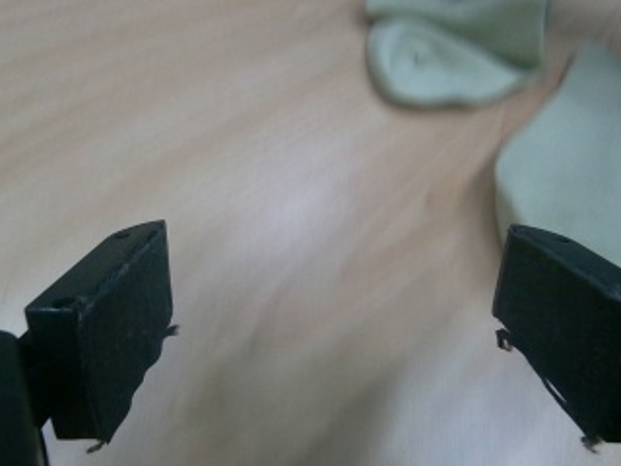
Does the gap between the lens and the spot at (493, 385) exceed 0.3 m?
no
